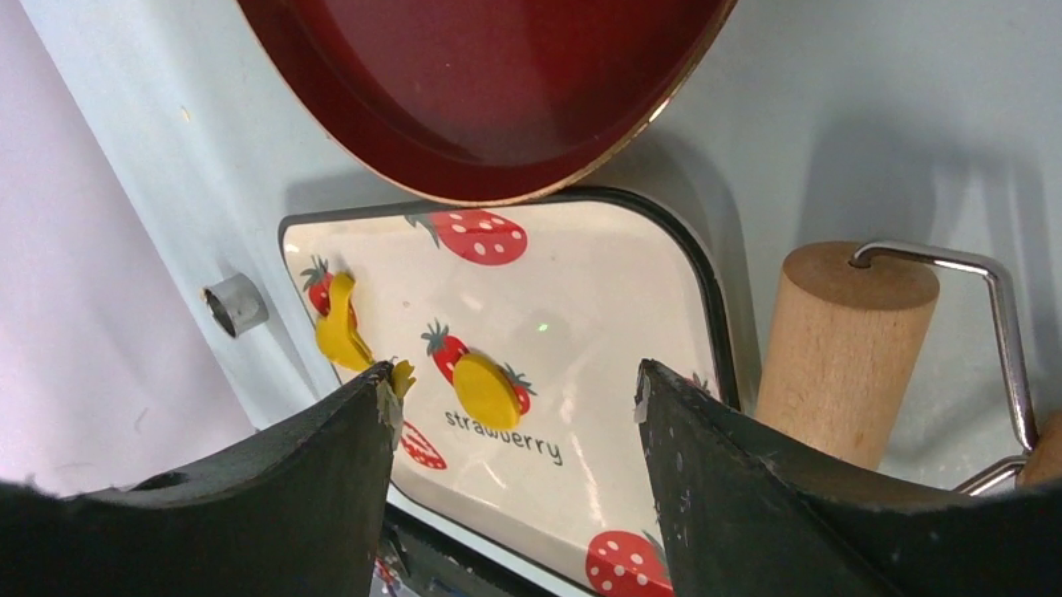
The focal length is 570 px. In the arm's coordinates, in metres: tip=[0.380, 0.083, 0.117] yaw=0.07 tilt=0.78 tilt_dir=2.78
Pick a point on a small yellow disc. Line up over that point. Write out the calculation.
Small yellow disc: pixel (485, 393)
Where the gripper would land: (680, 252)
Gap right in the image ≈ -0.114 m
Gap up in the image ≈ -0.143 m
Image right, in the arm's axes = (cos(yaw), sin(yaw)) = (cos(0.07), sin(0.07)) = (0.998, 0.070)
Image up, in the arm's axes = (-sin(yaw), cos(yaw)) = (-0.070, 0.998)
Move = gap right × image right + gap up × image up = -0.114 × (0.998, 0.070) + (-0.143) × (-0.070, 0.998) = (-0.104, -0.151) m
Target = tip + move = (0.380, 0.083) + (-0.104, -0.151) = (0.276, -0.068) m
Distance to move = √((-0.104)² + (-0.151)²) = 0.183 m
Lined up already (within 0.02 m)? 0.183 ≥ 0.02, so no
